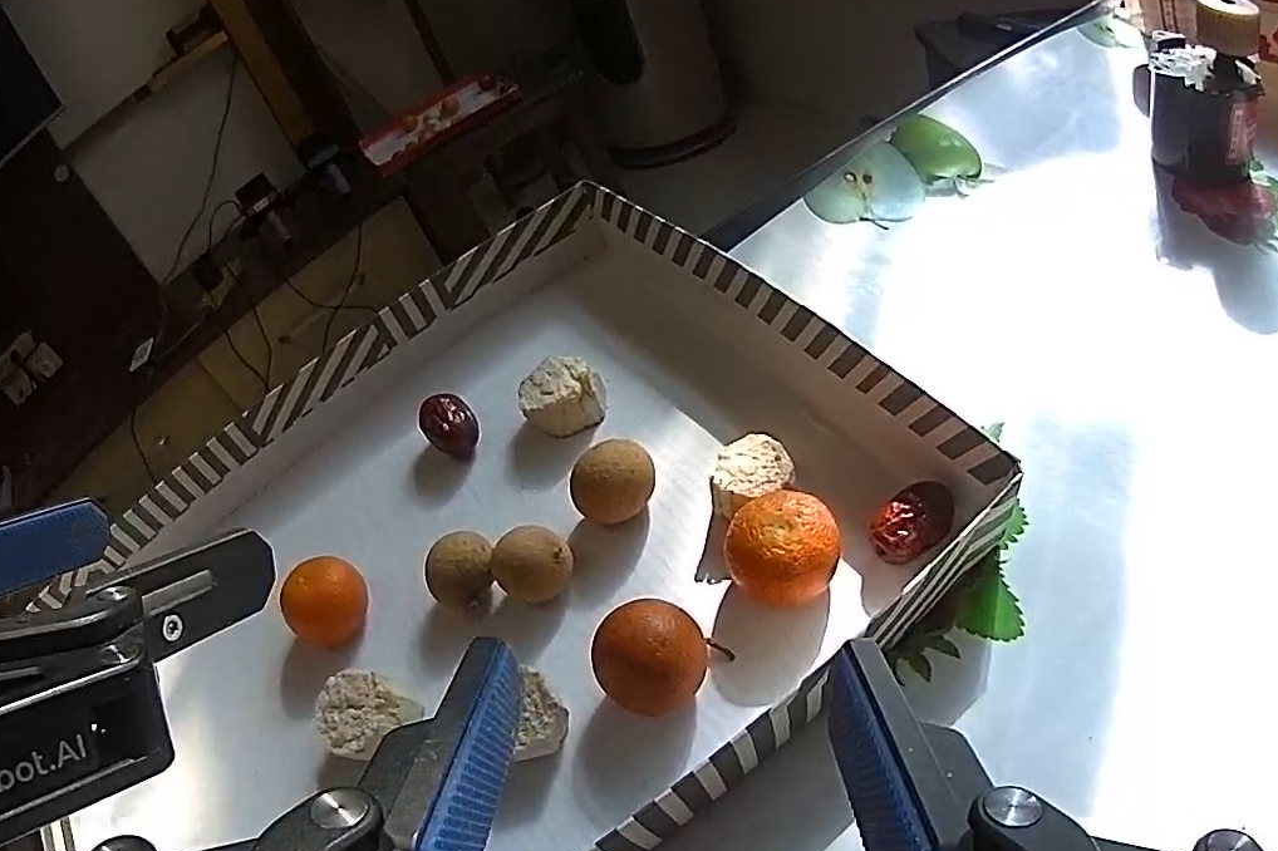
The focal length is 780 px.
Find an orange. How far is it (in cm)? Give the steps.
Position in the image: (782, 549)
Opposite edges: (724, 548), (839, 548)
Span in pixels = 839 - 724 = 115 px
Actual span: about 3.2 cm
Distance from the camera = focal length * actual span / span in pixels = 780 * 3.2 / 115 = 21.7 cm
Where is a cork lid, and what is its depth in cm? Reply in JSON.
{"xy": [1229, 21], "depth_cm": 23.4}
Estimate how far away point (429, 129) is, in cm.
130.9
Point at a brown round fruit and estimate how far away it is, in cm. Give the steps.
Position in the image: (615, 475)
Opposite edges: (570, 487), (656, 475)
Span in pixels = sqrt((656 - 570)^2 + (487 - 475)^2) = 87 px
Actual span: about 2.8 cm
Distance from the camera = focal length * actual span / span in pixels = 780 * 2.8 / 87 = 25.1 cm
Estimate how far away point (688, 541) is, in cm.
24.6
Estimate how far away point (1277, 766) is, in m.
0.151
